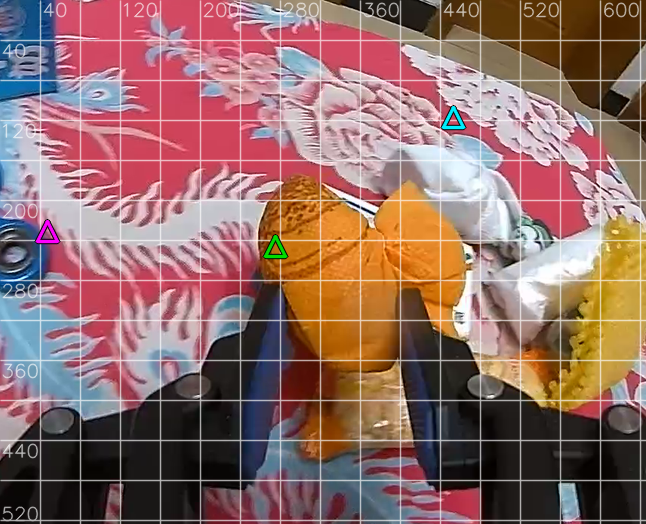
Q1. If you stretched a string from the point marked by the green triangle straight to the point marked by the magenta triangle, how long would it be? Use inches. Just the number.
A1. 4.1

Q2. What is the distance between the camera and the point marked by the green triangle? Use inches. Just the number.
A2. 4.9

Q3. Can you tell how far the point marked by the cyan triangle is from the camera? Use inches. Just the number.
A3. 12.0

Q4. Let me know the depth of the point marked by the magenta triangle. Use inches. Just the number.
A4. 6.4

